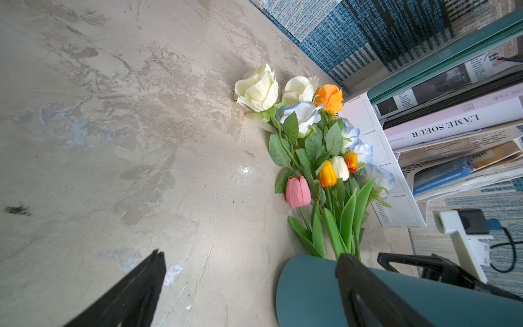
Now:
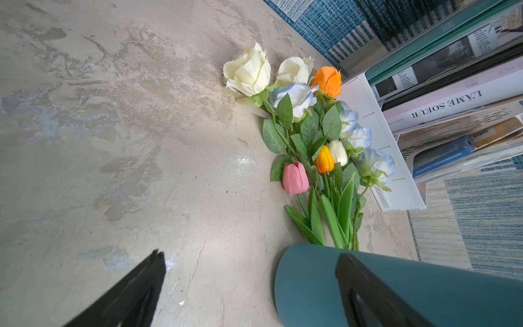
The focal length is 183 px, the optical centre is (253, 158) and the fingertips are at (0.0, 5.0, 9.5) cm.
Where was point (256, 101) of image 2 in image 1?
[264, 117]
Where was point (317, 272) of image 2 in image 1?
[318, 283]
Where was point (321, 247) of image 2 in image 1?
[321, 259]
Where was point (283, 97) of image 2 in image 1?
[289, 115]
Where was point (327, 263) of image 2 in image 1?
[328, 272]
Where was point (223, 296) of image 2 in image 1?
[227, 303]
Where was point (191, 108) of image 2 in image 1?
[204, 122]
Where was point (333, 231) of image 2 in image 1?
[334, 244]
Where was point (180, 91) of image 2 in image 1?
[194, 105]
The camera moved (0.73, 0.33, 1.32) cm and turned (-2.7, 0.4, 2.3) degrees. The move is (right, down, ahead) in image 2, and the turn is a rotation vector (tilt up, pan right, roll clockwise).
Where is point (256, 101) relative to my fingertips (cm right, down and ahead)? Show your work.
In image 1: (264, 117)
Lens distortion: small
Corrected for the turn = (264, 117) rotated by (2.7, -0.4, -2.3) degrees = (261, 107)
Parallax in y = 107 - 101 = 6 px, too small to triangulate
Depth ~ 24.7 cm
Right of the camera ~ 0.4 cm
Down from the camera ~ -7.2 cm
Offset = (right, down, depth) - fingertips = (0.4, -7.2, 24.7) - (0.0, 5.0, 9.5) = (0.4, -12.2, 15.2) cm
Between the fingers? no
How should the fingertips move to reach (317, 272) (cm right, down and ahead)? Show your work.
In image 1: (318, 283)
Lens distortion: small
Corrected for the turn = (318, 283) rotated by (2.7, -0.4, -2.3) degrees = (319, 268)
Parallax in y = 268 - 272 = -4 px, too small to triangulate
Depth ~ 19.0 cm
Right of the camera ~ 6.7 cm
Down from the camera ~ 11.1 cm
Offset = (right, down, depth) - fingertips = (6.7, 11.1, 19.0) - (0.0, 5.0, 9.5) = (6.7, 6.1, 9.5) cm
Between the fingers? no
